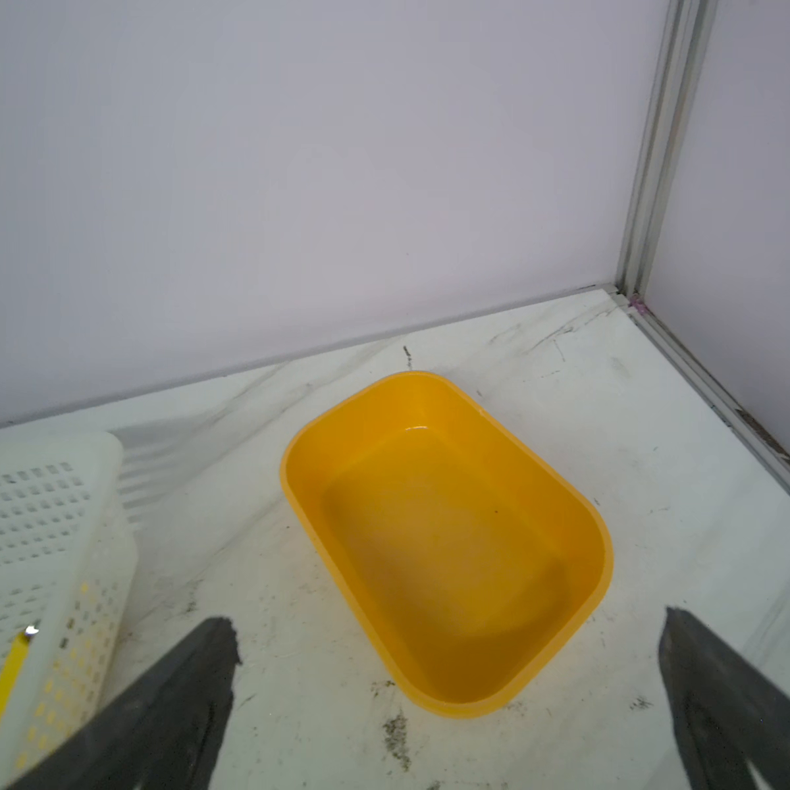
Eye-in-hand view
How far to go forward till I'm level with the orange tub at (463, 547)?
Around 202 mm.
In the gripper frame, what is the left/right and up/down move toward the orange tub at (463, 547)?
Right: 22 mm and down: 185 mm.
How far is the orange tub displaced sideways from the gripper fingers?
Right: 22 mm.
